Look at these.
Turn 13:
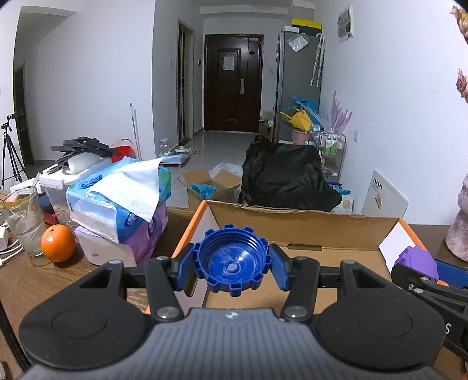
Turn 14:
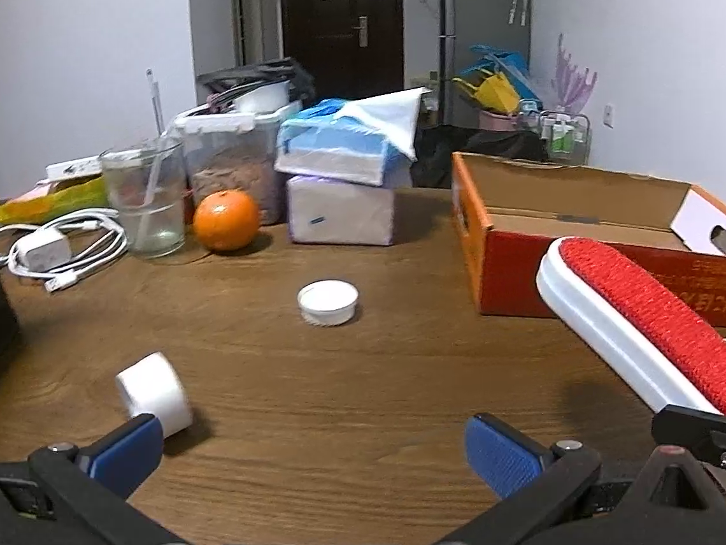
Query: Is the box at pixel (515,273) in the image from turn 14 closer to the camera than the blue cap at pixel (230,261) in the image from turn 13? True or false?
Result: False.
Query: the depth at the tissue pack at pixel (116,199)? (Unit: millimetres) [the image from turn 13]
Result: 232 mm.
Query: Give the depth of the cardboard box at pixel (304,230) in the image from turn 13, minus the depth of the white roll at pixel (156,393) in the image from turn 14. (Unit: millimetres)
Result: 89 mm.
